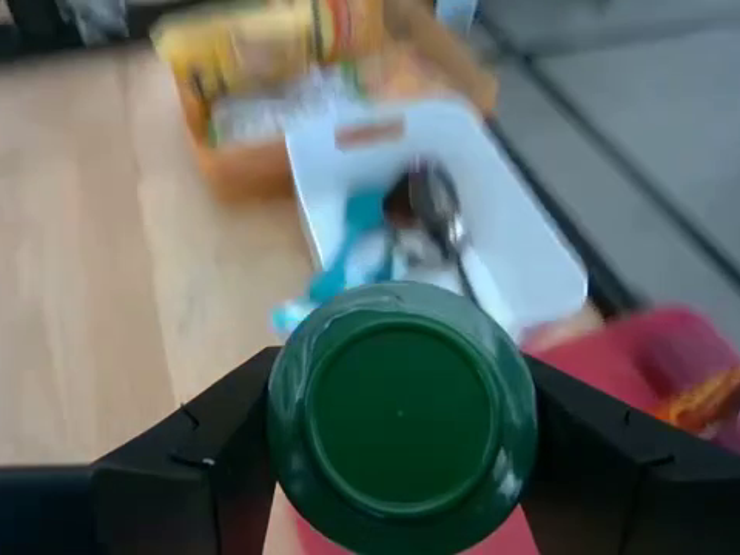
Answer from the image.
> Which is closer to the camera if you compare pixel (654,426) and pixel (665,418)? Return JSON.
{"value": "pixel (654,426)"}
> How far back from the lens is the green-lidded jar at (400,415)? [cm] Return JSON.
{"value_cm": 7.9}
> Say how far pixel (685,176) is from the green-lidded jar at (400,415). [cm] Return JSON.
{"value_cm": 206.1}
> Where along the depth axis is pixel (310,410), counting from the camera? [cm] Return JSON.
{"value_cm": 7.8}
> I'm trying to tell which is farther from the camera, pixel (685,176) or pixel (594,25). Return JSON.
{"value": "pixel (594,25)"}
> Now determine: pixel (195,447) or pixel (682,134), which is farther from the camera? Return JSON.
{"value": "pixel (682,134)"}
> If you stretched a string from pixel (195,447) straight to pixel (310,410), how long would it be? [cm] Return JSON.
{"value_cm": 2.1}
